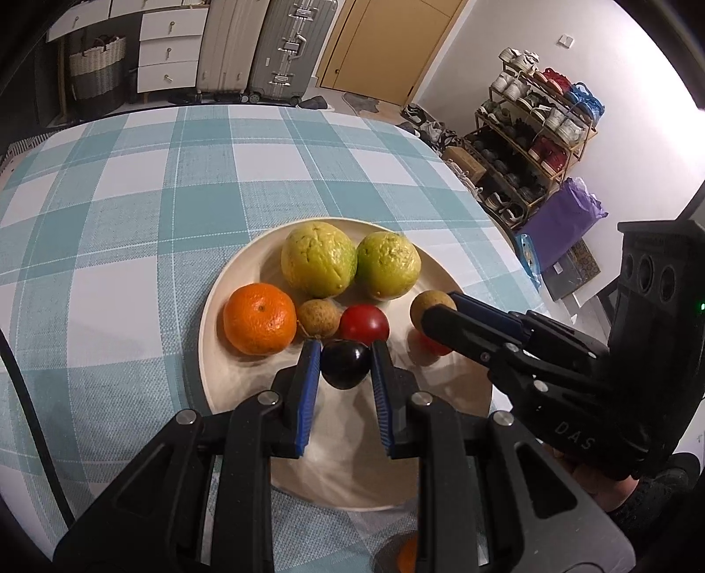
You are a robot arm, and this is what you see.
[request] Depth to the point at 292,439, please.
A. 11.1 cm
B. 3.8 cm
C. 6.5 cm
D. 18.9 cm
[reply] C
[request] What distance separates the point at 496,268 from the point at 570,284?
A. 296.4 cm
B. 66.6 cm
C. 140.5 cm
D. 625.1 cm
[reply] C
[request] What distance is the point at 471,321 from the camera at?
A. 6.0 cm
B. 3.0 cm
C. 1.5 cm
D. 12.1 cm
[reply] D
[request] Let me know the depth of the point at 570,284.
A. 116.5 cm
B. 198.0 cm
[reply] A
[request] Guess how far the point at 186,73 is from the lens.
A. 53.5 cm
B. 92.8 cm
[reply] B
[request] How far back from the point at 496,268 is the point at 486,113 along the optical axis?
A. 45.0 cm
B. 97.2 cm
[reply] B
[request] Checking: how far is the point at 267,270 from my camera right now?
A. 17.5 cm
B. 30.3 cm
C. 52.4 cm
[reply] A
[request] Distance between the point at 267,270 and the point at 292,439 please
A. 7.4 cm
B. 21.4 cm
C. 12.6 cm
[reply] C
